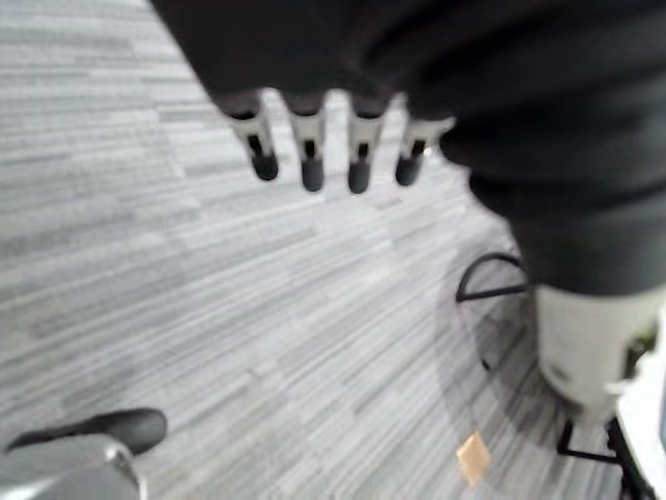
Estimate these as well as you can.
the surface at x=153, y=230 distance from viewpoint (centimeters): 50
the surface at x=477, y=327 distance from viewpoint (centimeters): 90
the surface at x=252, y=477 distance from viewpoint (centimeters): 50
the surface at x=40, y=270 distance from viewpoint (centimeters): 42
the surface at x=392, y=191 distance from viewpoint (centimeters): 85
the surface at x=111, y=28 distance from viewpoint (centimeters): 53
